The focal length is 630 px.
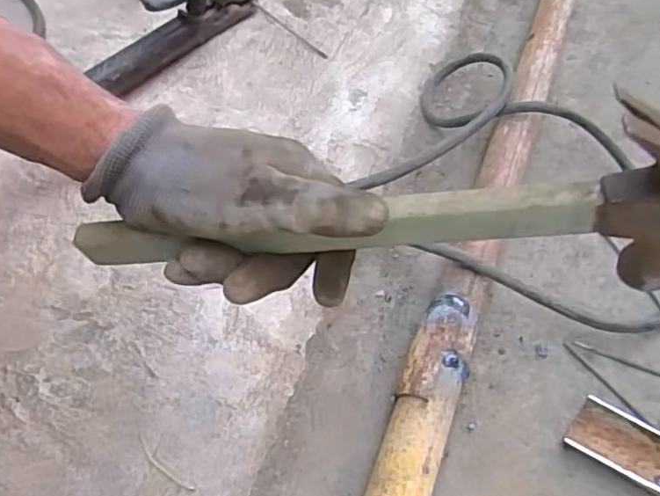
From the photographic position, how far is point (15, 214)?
0.598 metres

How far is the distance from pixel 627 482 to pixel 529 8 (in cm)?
73.3

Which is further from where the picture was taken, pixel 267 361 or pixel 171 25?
pixel 171 25

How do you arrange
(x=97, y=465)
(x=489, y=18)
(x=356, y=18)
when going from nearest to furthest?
(x=97, y=465)
(x=356, y=18)
(x=489, y=18)

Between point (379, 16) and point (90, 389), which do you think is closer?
point (90, 389)

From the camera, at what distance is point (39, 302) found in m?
0.551

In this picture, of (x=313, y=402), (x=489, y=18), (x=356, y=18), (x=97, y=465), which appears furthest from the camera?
(x=489, y=18)

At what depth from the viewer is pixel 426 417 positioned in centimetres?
49.5

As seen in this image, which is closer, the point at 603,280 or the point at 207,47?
the point at 603,280

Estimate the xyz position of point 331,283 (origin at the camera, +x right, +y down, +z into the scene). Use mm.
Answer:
(1, 20, 349)

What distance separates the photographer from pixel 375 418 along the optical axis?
0.544m

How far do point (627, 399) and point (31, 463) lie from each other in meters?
0.500

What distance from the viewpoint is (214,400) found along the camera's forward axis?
53.1 cm

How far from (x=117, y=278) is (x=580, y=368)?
43.2 centimetres

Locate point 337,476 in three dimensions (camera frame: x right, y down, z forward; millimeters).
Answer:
(6, 190, 516)

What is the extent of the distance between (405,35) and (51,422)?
646mm

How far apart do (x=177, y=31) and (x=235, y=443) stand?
0.470 metres

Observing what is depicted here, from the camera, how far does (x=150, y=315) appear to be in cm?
55.5

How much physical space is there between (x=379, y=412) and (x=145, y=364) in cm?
20.5

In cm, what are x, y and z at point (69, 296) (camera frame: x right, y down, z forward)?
(-22.7, 4.3, 55.5)

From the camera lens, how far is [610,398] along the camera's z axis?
0.549 meters

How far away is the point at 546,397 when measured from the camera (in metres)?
0.554

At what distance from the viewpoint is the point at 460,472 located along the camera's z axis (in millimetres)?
516
